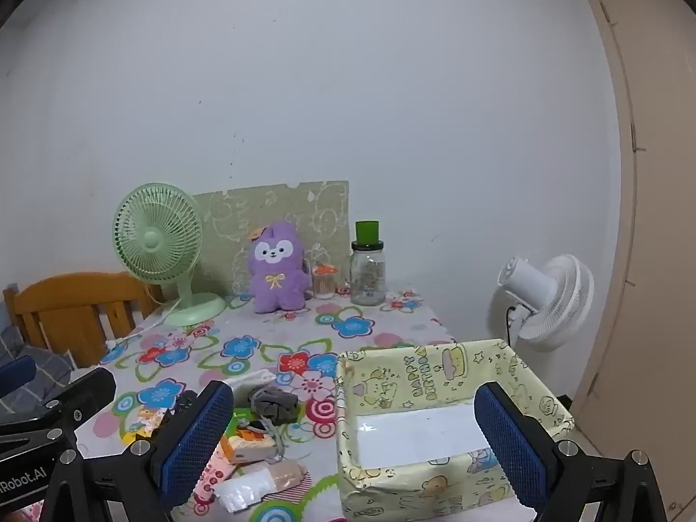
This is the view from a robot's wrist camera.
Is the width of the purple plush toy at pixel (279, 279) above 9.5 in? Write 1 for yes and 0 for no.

0

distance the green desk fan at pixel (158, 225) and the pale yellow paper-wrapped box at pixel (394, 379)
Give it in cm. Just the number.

51

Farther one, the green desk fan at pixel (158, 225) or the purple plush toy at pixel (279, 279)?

purple plush toy

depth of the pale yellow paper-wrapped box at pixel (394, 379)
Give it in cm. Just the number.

31

